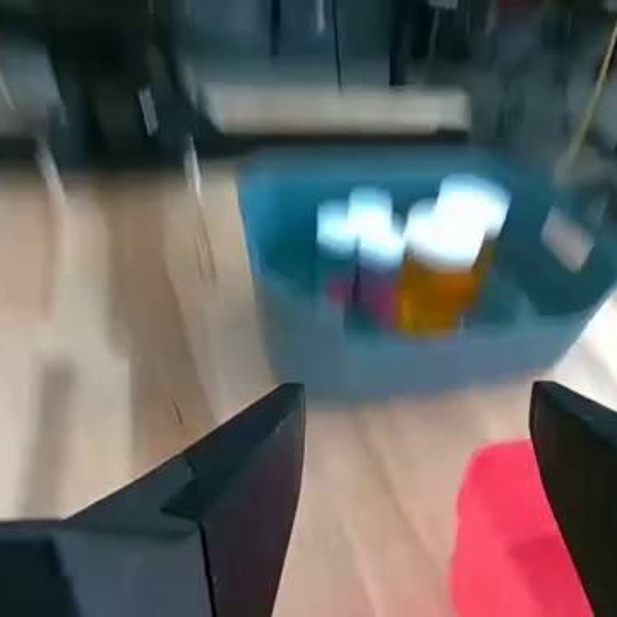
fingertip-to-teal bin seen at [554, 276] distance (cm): 27.0
